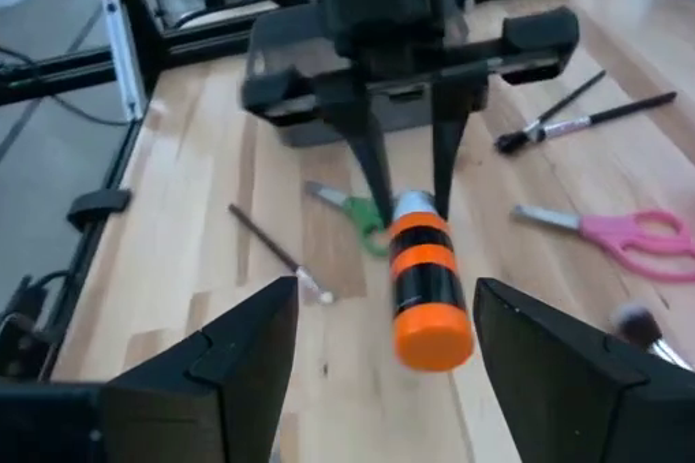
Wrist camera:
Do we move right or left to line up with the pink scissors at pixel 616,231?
right

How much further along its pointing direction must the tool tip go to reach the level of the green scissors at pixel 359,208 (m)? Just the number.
0.248

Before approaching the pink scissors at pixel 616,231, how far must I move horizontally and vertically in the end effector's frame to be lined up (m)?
right by 0.176, down by 0.059

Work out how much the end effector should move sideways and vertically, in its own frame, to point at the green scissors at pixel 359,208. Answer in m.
right by 0.001, down by 0.063

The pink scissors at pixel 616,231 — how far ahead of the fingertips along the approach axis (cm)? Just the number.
18.7

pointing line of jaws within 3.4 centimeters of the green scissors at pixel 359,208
No.

